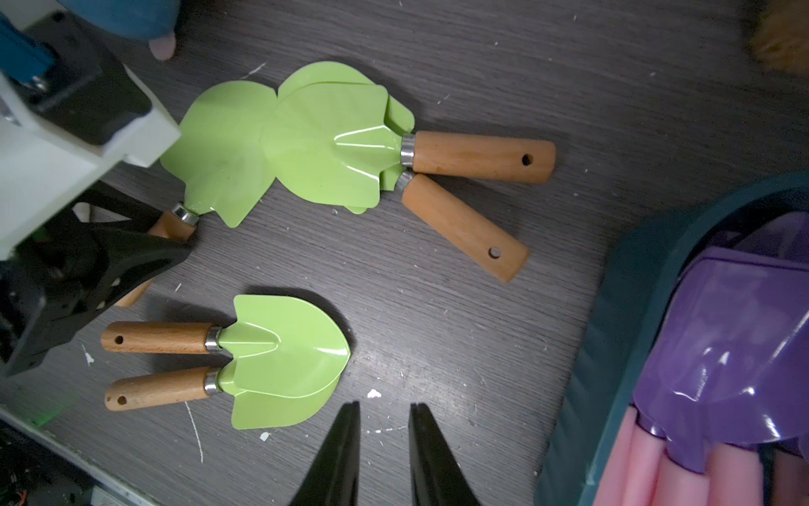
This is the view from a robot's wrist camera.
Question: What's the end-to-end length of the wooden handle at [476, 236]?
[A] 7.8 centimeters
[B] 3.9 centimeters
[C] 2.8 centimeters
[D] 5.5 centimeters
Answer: [A]

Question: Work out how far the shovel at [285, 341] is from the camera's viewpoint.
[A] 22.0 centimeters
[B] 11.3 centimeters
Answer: [A]

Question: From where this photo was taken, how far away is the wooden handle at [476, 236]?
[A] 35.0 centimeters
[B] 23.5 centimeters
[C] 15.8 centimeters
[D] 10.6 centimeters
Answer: [C]

